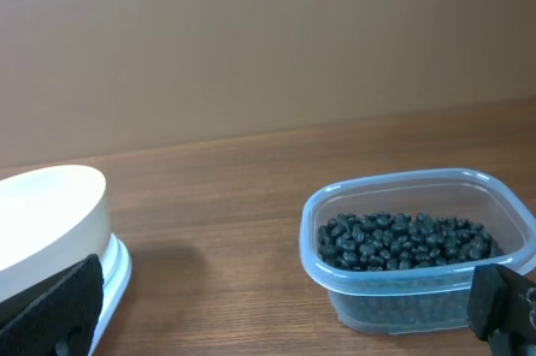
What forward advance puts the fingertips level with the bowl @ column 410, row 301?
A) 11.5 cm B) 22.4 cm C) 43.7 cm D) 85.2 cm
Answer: A
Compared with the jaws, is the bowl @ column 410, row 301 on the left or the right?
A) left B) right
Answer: B
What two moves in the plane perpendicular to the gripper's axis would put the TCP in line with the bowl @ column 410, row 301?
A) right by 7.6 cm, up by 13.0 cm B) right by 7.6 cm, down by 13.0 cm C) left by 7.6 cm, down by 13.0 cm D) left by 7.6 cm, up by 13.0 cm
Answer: B
